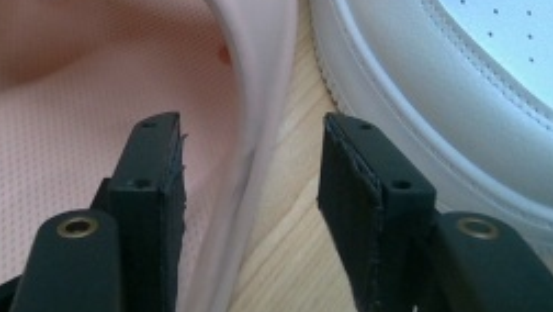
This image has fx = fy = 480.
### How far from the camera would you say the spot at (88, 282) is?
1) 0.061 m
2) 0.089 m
1) 0.061 m

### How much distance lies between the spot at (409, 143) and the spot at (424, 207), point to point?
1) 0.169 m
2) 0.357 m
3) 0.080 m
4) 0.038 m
3) 0.080 m

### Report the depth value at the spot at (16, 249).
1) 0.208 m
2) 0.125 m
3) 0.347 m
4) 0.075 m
2) 0.125 m

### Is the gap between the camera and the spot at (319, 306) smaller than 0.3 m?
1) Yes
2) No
1) Yes

